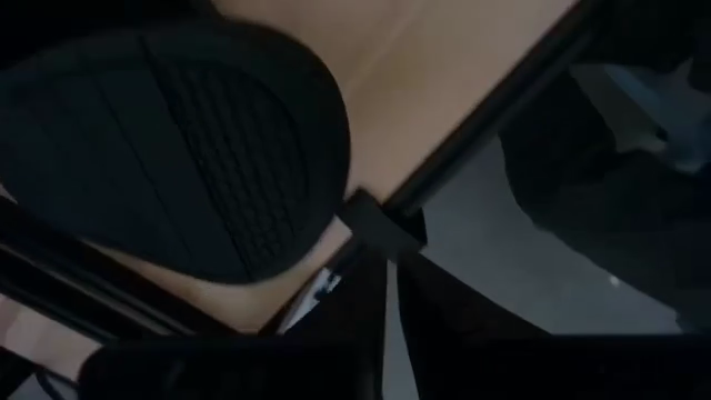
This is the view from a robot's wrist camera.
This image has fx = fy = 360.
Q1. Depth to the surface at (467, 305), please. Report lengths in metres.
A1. Looks like 0.068 metres.

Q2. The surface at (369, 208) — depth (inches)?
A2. 9.3 inches.

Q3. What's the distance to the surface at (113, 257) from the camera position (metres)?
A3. That's 0.279 metres.

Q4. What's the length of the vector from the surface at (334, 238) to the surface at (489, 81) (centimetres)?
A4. Looks like 14.1 centimetres.

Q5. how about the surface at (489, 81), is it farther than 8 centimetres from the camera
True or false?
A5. true

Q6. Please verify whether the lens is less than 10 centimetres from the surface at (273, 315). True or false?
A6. false

